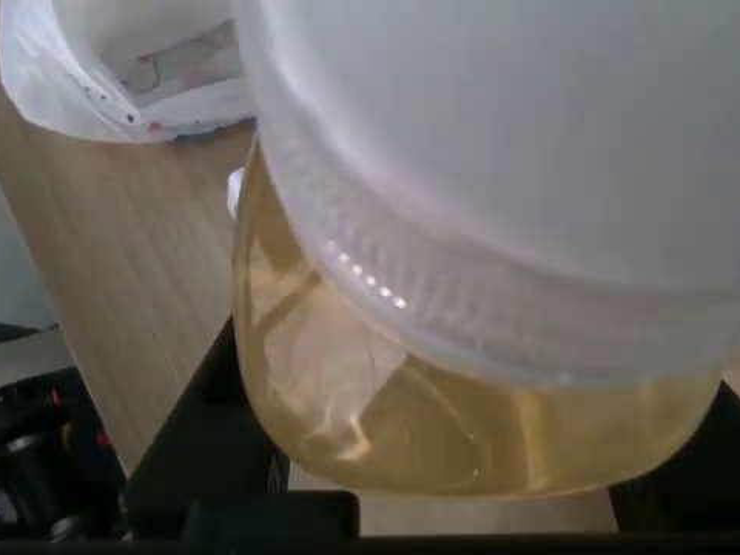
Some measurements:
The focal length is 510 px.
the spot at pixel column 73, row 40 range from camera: 15 in
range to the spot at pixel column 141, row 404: 15 in
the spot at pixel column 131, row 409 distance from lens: 15 in
